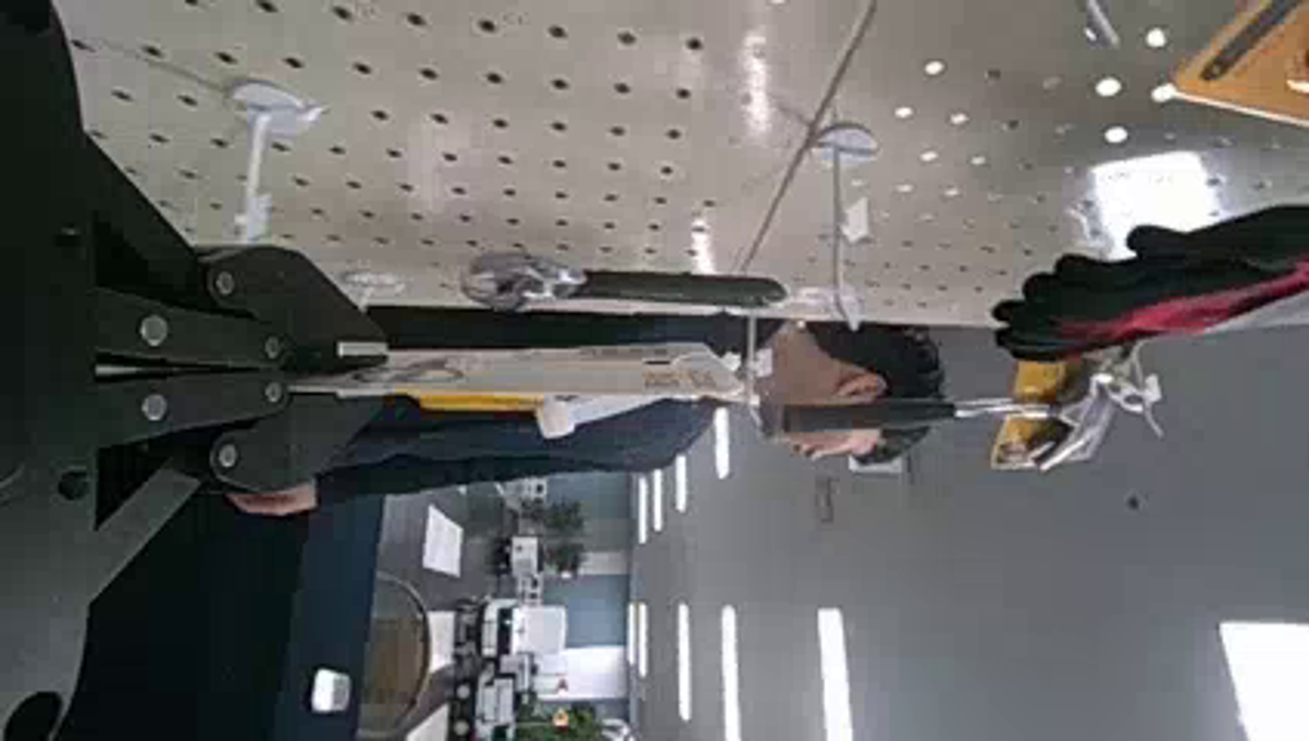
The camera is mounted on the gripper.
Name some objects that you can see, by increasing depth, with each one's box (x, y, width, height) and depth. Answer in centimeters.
black red glove: [994, 207, 315, 154], 31.1 cm
metal pegboard hook: [232, 83, 92, 161], 31.8 cm
white pegboard: [59, 0, 1250, 324], 34.1 cm
metal pegboard hook: [812, 120, 68, 210], 34.5 cm

